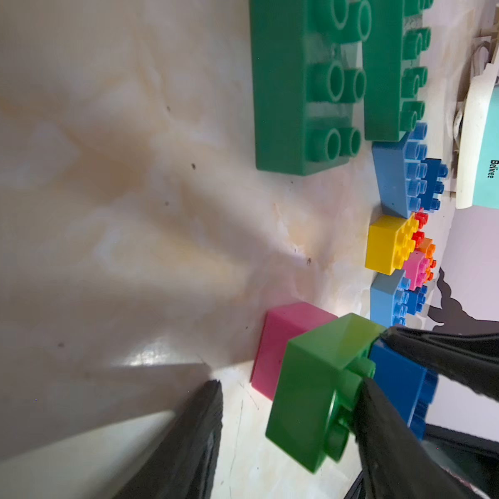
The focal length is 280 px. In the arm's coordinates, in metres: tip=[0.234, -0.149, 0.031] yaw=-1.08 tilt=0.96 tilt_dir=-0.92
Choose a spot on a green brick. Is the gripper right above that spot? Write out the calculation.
Green brick: pixel (314, 389)
Where the gripper would land: (285, 397)
Error right in the picture ≈ -0.002 m
Error up in the picture ≈ 0.011 m
Picture right, in the arm's axes = (cos(yaw), sin(yaw)) = (cos(-1.08), sin(-1.08)) = (0.471, -0.882)
Picture up, in the arm's axes = (-sin(yaw), cos(yaw)) = (0.882, 0.471)
Move = error right × picture right + error up × picture up = -0.002 × (0.471, -0.882) + 0.011 × (0.882, 0.471) = (0.009, 0.007) m
Goal = tip + move = (0.234, -0.149) + (0.009, 0.007) = (0.243, -0.142) m
Distance to move = √(0.009² + 0.007²) = 0.011 m
Lined up (within 0.02 m)? 0.011 < 0.02, so yes
